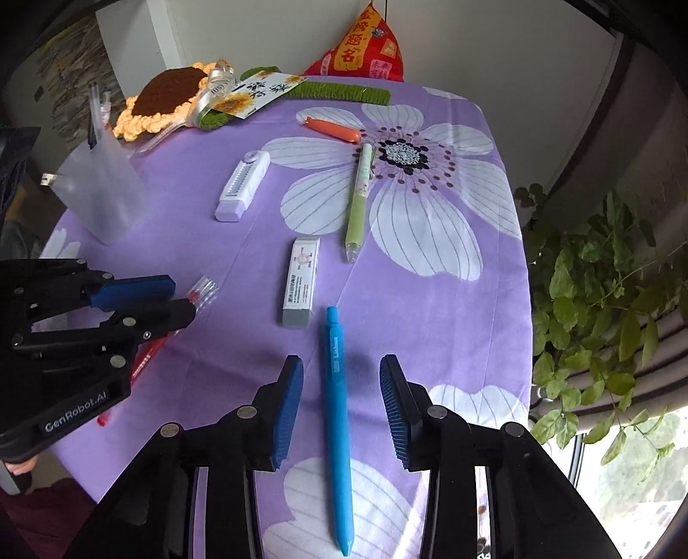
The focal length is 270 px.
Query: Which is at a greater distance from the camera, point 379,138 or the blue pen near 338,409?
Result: Point 379,138.
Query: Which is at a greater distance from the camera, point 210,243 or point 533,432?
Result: Point 533,432.
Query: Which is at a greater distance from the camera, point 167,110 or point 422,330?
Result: Point 167,110.
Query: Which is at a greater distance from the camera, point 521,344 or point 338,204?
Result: Point 338,204.
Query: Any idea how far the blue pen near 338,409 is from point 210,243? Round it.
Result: 14 centimeters.
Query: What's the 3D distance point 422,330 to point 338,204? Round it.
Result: 11 centimeters.
